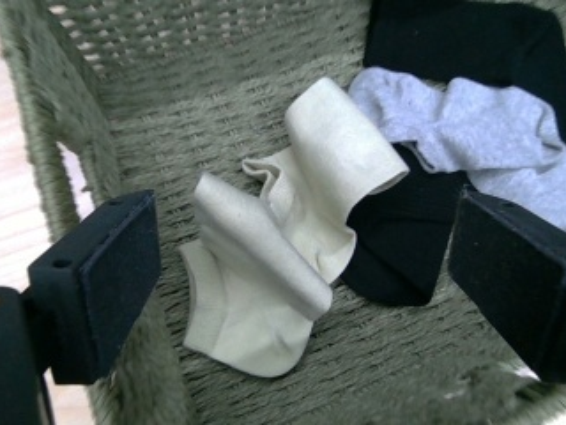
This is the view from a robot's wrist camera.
Looking at this photo, what's the depth of the surface at (156, 339)?
=> 7.5 in.
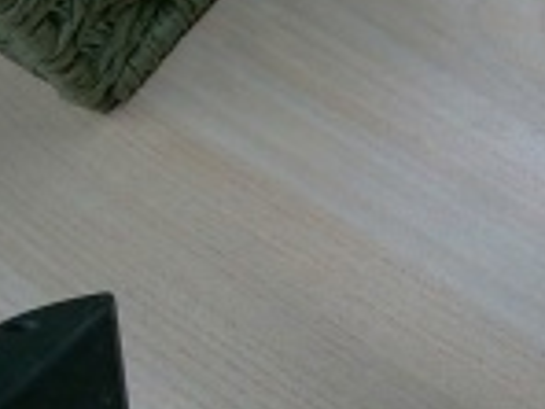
Looking at this photo, what's the depth of the surface at (86, 86)?
=> 6.8 in.
